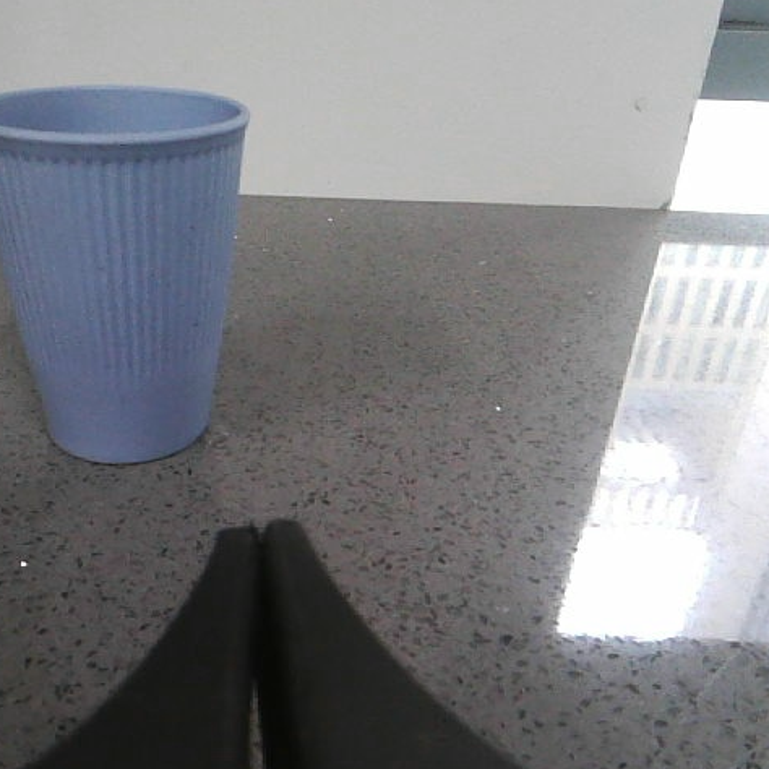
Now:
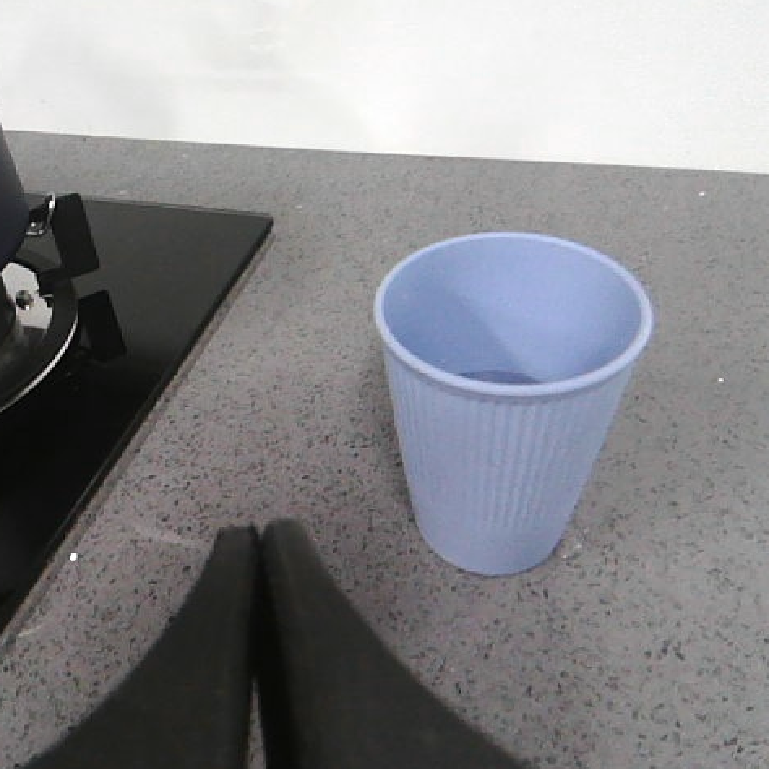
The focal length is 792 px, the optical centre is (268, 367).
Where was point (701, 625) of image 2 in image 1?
[347, 476]
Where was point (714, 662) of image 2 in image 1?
[360, 503]
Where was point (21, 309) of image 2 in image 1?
out of view
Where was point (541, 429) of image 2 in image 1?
[141, 200]
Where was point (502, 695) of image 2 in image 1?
[132, 560]
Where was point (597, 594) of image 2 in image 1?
[243, 466]
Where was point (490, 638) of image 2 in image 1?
[123, 514]
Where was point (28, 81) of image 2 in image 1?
out of view
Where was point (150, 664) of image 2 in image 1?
on the gripper
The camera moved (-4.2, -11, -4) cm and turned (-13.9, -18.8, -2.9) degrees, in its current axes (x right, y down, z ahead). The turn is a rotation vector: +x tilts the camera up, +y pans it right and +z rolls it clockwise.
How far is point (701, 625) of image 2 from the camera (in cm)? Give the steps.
In image 1: (347, 476)
Lens distortion: small
Without the rotation = (347, 476) rotated by (13.9, 18.8, 2.9) degrees = (628, 294)
Disparity in y = 294 - 625 = -331 px
Pixels from centre = 294 - 367 = -73 px
Depth = (focal length * move down - pixels from centre * move ahead) / disparity = (792 * (-11) - (-73) * (-4)) / (-331) = (-8712 - 292) / (-331) = -9004 / (-331) = 27.2 cm
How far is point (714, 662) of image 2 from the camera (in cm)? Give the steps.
In image 1: (360, 503)
Lens distortion: small
Without the rotation = (360, 503) rotated by (13.9, 18.8, 2.9) degrees = (639, 323)
Disparity in y = 323 - 662 = -339 px
Pixels from centre = 323 - 367 = -44 px
Depth = (focal length * move down - pixels from centre * move ahead) / disparity = (792 * (-11) - (-44) * (-4)) / (-339) = (-8712 - 176) / (-339) = -8888 / (-339) = 26.2 cm
